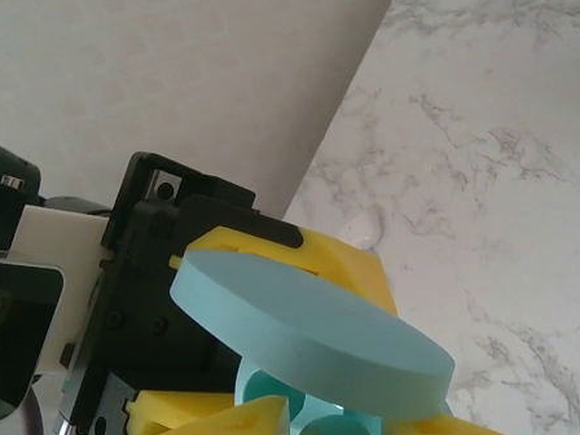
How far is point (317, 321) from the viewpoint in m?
0.082

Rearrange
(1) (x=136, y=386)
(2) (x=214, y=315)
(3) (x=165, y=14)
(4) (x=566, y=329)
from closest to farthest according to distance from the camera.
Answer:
(2) (x=214, y=315) < (1) (x=136, y=386) < (4) (x=566, y=329) < (3) (x=165, y=14)

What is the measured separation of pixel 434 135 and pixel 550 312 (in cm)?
23.2

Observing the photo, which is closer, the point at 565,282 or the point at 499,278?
the point at 565,282

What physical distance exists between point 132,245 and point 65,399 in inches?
2.08

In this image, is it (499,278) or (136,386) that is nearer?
(136,386)

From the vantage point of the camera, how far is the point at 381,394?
7.3 cm

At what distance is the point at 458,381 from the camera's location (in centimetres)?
40.9

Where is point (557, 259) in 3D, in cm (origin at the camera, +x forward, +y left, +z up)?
(36.5, -20.3, -3.2)

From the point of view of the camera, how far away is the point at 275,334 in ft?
0.250

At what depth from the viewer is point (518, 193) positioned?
0.413m

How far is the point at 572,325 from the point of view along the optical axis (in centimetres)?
34.1

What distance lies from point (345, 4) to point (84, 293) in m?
0.664

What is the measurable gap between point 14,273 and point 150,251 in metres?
0.037

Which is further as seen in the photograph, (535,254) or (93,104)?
(93,104)

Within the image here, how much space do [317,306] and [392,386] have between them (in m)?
0.022

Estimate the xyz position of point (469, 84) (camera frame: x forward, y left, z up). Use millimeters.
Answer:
(502, -183, 135)

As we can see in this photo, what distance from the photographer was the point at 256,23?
0.688 m

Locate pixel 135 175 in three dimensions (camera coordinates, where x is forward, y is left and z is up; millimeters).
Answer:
(170, 50, 14)

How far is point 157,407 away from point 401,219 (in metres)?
0.421

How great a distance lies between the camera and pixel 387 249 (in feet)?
1.748

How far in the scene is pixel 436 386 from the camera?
0.079 meters

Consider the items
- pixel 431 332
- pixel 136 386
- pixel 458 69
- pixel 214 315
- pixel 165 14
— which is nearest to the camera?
pixel 214 315
